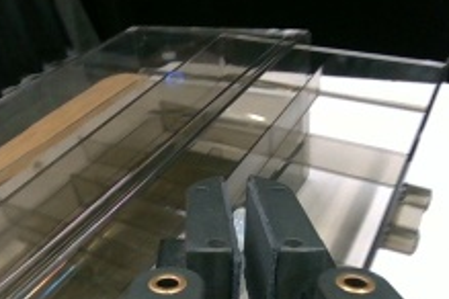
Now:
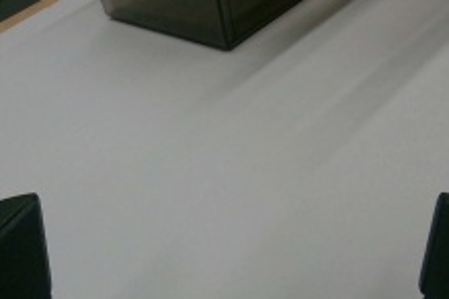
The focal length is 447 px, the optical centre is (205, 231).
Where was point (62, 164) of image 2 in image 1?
out of view
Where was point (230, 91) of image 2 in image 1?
out of view
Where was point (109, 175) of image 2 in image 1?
out of view
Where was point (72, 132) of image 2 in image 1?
out of view
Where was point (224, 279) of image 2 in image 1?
out of view
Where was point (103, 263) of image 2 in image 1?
out of view
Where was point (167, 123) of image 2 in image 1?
out of view
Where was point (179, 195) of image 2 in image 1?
out of view
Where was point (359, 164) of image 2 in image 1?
out of view
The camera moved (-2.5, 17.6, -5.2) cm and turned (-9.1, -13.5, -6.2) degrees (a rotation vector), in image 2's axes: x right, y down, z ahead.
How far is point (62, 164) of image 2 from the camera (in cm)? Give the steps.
Same point in image 1: out of view, so can't triangulate
Depth by eye ≈ 22.7 cm
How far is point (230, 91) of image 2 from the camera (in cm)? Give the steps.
Same point in image 1: out of view, so can't triangulate
Depth by eye ≈ 23.6 cm
